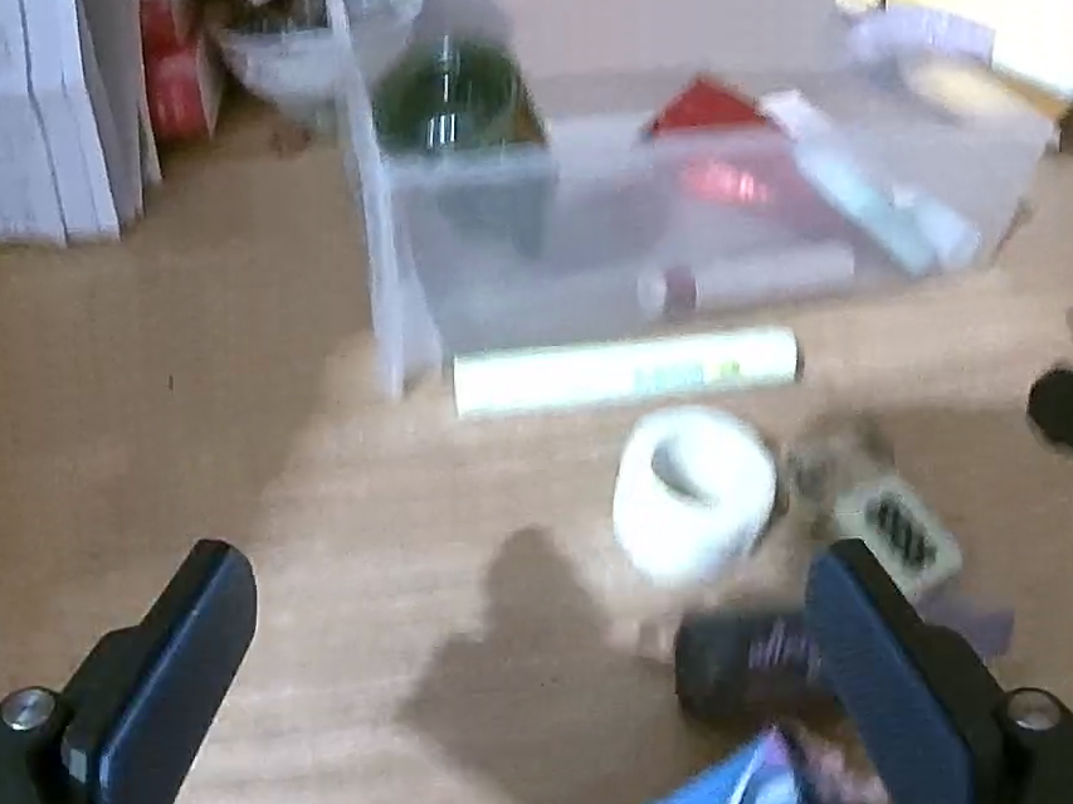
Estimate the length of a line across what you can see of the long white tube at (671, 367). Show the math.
Actual span ≈ 10.9 cm
Edges: (451, 389), (801, 355)
Span in pixels = √((801 − 451)² + (389 − 355)²) = 352 px
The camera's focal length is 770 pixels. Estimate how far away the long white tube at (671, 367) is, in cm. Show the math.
Distance = focal length × actual span ÷ span in pixels = 770 × 10.9 ÷ 352 = 23.8 cm
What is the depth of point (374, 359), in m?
0.242
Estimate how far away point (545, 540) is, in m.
0.197
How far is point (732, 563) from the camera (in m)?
0.190
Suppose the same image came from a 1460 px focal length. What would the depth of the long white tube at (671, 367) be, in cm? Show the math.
Distance = focal length × actual span ÷ span in pixels = 1460 × 10.9 ÷ 352 = 45.2 cm
